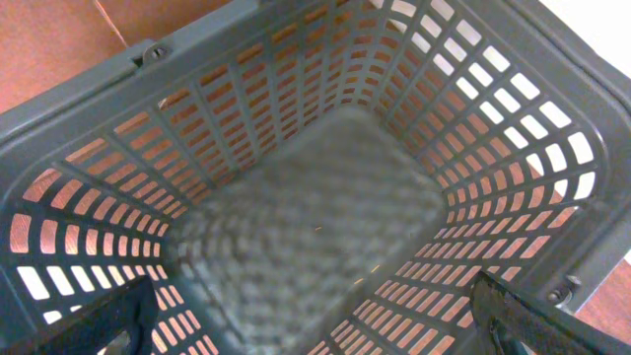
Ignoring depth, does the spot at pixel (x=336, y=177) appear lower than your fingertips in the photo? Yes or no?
no
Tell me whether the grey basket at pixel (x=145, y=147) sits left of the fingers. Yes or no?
yes
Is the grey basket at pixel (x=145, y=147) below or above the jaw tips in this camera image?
above
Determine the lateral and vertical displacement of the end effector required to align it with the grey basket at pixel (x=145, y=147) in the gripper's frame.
left by 14.5 cm, down by 2.3 cm
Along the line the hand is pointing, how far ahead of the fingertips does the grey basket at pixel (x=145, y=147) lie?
about 18.4 cm
